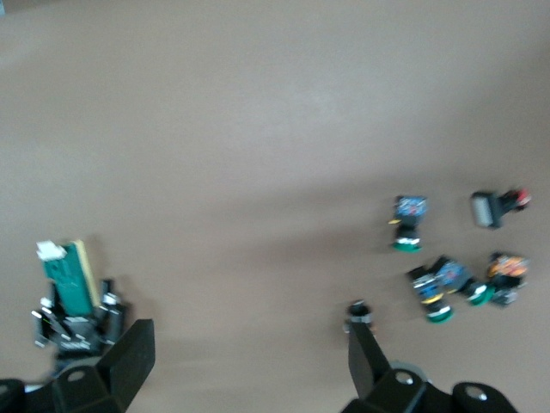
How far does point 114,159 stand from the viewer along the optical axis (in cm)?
52.3

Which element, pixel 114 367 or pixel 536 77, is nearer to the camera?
pixel 114 367

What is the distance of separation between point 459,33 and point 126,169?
51.7cm

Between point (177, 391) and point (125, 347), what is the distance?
1.813ft

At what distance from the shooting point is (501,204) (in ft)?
1.468

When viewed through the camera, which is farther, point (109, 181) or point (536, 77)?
point (109, 181)

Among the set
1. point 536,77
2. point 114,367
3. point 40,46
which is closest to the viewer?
point 114,367

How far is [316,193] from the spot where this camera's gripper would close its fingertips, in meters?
0.350

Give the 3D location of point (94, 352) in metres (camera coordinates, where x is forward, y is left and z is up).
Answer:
(0.552, 0.305, -0.242)

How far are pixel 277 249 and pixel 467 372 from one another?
14.19 inches

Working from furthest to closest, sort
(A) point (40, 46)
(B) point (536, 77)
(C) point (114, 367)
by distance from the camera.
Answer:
1. (A) point (40, 46)
2. (B) point (536, 77)
3. (C) point (114, 367)

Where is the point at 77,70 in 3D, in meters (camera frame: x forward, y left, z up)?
(0.503, 0.305, 0.209)

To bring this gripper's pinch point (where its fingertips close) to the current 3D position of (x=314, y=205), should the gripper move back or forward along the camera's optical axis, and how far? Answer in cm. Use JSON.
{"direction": "forward", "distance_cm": 33.7}

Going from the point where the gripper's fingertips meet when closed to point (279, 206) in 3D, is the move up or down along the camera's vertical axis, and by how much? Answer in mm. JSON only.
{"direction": "up", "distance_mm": 63}

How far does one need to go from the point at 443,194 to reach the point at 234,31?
0.379 m

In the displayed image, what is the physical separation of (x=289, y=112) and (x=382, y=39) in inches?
6.27

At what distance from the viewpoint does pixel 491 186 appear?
468 mm

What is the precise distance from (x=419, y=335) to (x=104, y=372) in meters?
0.516

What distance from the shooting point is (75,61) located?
50.1 cm

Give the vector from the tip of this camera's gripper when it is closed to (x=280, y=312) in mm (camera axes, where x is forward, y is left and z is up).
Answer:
(374, -16, -110)

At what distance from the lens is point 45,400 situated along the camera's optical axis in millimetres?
101

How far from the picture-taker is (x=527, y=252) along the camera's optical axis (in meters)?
0.479

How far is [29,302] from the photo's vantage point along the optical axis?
0.591 metres

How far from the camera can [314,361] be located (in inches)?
21.54

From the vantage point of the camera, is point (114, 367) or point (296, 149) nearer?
point (114, 367)

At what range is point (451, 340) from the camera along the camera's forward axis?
515mm

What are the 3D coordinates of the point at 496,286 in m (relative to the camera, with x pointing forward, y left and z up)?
(0.466, -0.310, -0.111)
